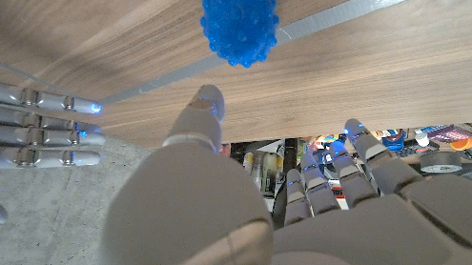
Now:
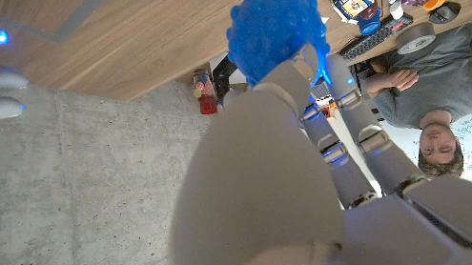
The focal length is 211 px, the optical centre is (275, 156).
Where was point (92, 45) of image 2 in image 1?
[125, 113]
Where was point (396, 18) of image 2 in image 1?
[421, 145]
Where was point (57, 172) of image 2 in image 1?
[54, 206]
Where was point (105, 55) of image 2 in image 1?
[134, 120]
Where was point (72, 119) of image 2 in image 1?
hidden
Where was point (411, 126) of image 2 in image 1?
hidden
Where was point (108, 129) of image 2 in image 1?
[119, 171]
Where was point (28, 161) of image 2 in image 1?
[31, 191]
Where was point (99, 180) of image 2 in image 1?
[90, 220]
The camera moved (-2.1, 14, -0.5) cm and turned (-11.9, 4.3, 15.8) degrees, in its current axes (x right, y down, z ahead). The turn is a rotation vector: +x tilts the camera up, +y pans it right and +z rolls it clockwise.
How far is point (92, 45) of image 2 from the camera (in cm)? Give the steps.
In image 1: (125, 113)
Lens distortion: small, but non-square pixels can throw off triangulation
Depth by eye ≈ 47.1 cm
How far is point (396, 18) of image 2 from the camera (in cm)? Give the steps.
In image 1: (421, 145)
Lens distortion: small, but non-square pixels can throw off triangulation
Depth by eye ≈ 84.7 cm
